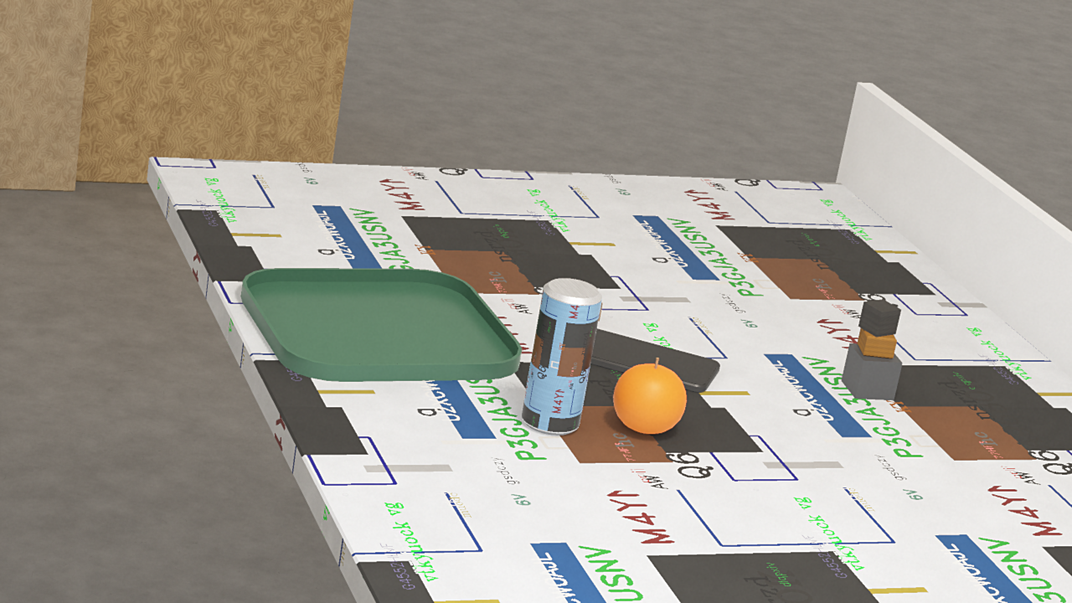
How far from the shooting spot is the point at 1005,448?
230.2 centimetres

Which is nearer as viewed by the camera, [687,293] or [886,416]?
[886,416]

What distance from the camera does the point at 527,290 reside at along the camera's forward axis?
2486 mm

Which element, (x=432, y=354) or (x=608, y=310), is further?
(x=608, y=310)

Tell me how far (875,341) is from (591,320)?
0.353 metres

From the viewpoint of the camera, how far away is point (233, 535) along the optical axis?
3406 mm

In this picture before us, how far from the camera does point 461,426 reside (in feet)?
7.078

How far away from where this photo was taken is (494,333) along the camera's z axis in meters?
2.358

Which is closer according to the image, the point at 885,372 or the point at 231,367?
the point at 885,372

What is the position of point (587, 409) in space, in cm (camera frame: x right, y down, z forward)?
(4.8, 9.9, 223.5)

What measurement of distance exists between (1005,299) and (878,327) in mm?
330

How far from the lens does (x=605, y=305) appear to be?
2482 mm

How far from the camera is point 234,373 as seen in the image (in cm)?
390.6

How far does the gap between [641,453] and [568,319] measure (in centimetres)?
14.3

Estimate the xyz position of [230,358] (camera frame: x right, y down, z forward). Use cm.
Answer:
(-49.9, 9.4, 395.8)

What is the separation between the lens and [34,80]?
4.430 meters

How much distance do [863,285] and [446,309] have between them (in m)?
0.518
